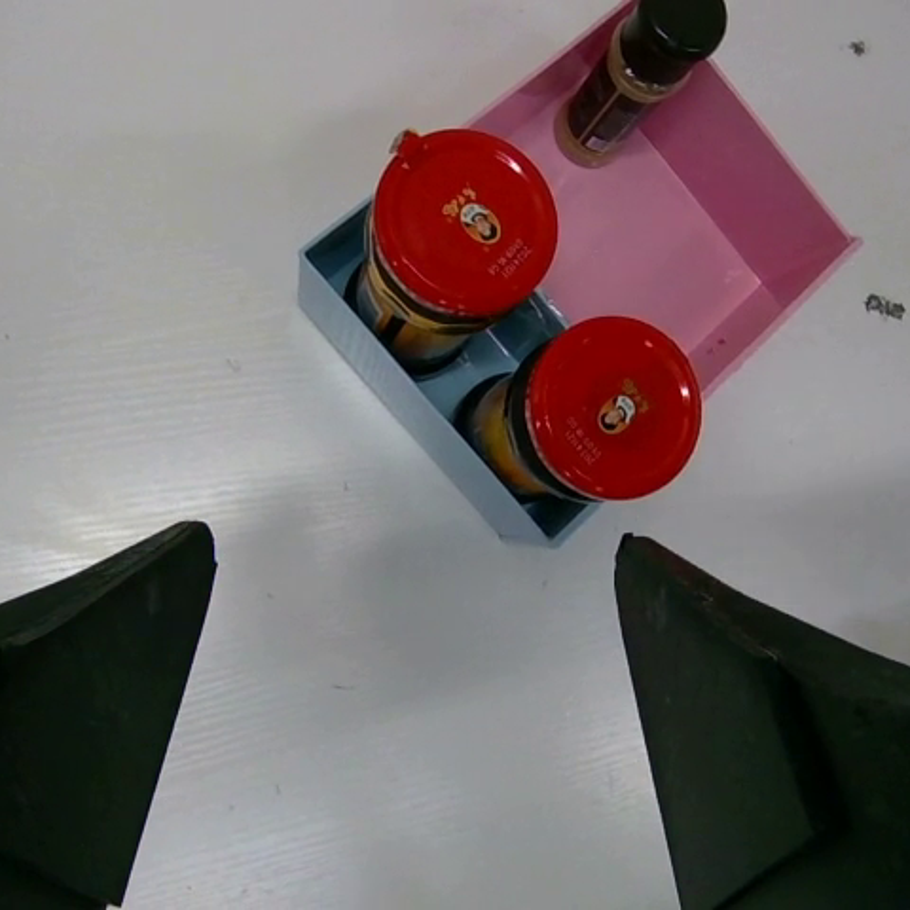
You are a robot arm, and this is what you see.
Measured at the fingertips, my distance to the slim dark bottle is 274 mm.
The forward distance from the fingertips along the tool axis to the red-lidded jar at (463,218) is 142 mm.
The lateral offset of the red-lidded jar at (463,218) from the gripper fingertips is 13 mm right.
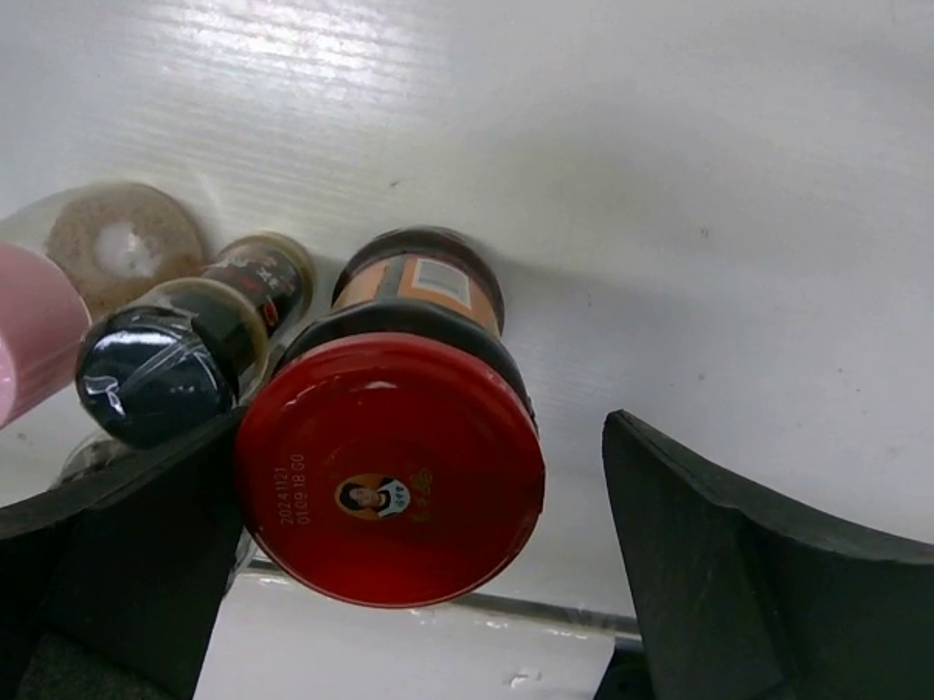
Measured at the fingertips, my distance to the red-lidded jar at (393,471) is 29 mm.
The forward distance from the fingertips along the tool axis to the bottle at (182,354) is 11 mm.
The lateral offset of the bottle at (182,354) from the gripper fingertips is 59 mm left.
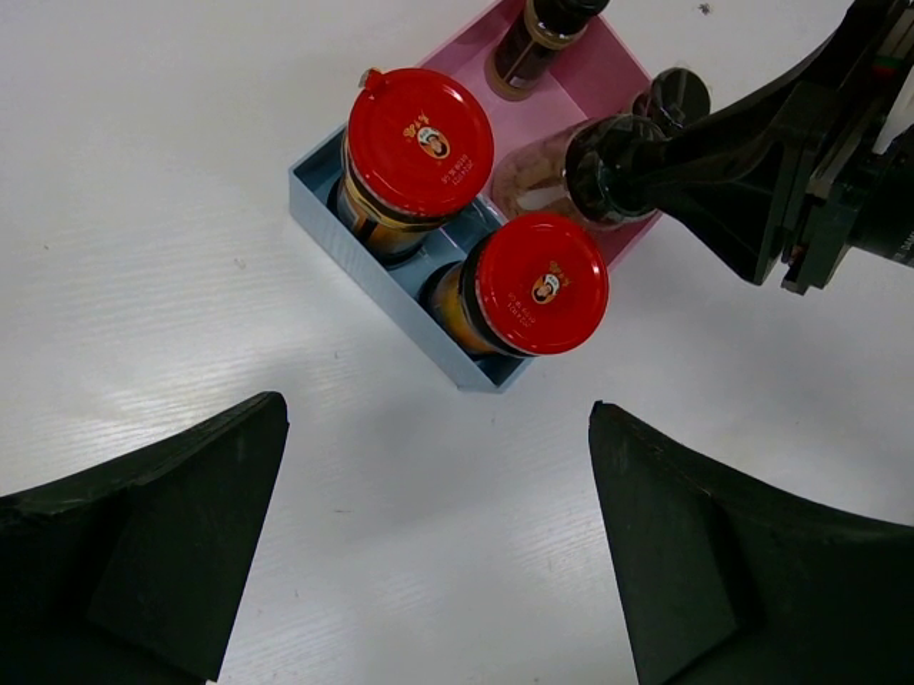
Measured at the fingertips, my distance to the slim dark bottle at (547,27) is 280 mm.
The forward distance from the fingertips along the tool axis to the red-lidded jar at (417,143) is 138 mm.
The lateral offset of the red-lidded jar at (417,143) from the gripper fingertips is 12 mm left.
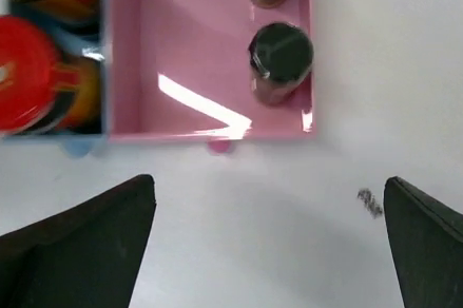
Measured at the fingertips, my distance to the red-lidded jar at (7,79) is 161 mm.
